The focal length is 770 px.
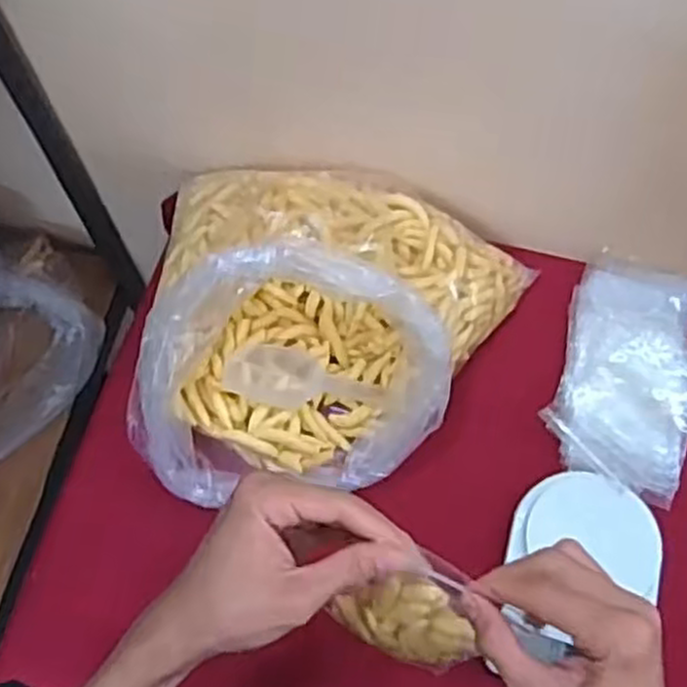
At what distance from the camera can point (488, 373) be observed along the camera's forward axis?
0.727 metres

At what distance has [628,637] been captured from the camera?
1.173ft

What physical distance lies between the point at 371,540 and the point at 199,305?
28.0cm

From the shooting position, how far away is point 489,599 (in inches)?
15.89

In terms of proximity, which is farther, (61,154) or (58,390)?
(58,390)

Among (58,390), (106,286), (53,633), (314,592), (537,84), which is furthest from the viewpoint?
(106,286)

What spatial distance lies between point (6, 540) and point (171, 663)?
58.4cm

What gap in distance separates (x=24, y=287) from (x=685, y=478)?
74.8cm

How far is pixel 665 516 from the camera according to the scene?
2.241ft

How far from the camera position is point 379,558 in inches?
16.14

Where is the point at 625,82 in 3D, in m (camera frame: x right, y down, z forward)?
(0.270, -0.250, 0.741)

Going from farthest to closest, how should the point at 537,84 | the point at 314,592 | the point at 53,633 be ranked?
1. the point at 537,84
2. the point at 53,633
3. the point at 314,592

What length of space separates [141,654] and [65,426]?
60.6 centimetres

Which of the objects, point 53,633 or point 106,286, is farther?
point 106,286

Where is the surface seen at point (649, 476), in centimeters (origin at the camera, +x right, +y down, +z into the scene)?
(27.7, 12.0, 69.2)

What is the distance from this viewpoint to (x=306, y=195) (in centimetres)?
73.5

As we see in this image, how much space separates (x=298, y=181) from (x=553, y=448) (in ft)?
1.126

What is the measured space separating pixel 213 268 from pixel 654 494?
43.4 centimetres

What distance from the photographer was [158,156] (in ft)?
2.681

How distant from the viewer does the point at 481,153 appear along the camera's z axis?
807 mm

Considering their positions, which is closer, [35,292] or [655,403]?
[655,403]

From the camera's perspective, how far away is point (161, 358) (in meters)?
0.623

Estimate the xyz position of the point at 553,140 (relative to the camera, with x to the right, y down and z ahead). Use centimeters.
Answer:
(21.1, -20.4, 78.0)
